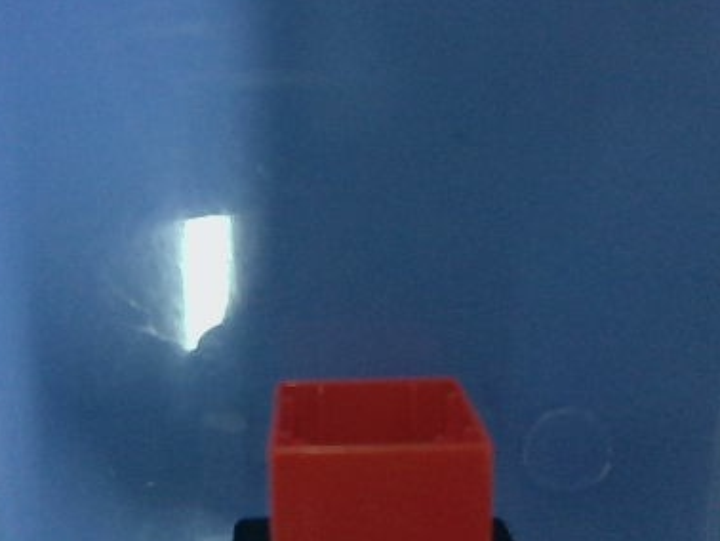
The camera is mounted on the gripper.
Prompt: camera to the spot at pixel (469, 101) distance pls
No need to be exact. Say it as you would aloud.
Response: fifteen centimetres

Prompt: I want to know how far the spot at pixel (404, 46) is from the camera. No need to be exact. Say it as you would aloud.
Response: fifteen centimetres

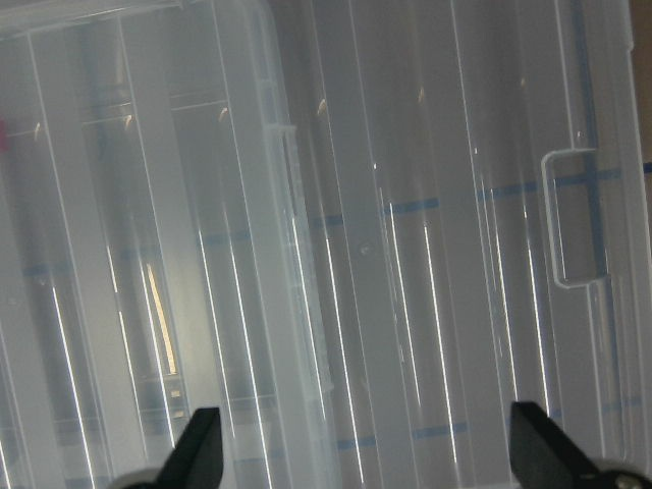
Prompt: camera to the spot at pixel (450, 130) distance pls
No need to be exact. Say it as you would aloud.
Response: forty-seven centimetres

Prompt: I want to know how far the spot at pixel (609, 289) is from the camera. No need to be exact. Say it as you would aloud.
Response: forty-eight centimetres

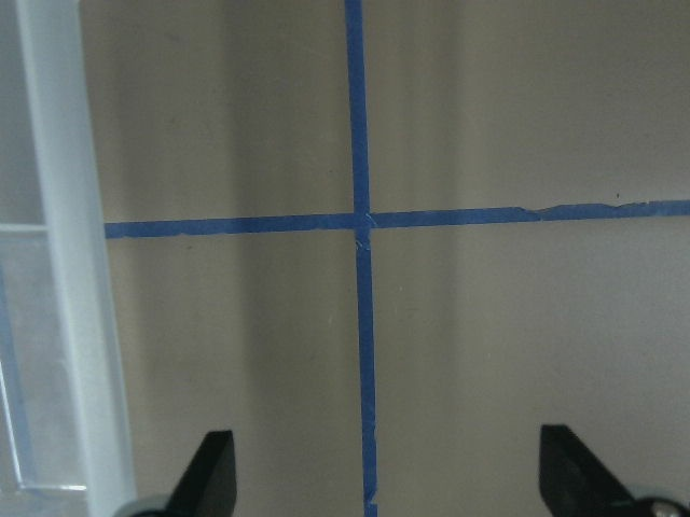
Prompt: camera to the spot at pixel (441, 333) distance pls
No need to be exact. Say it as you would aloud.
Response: thirty-four centimetres

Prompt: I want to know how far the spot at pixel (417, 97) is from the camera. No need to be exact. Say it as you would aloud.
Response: thirty-one centimetres

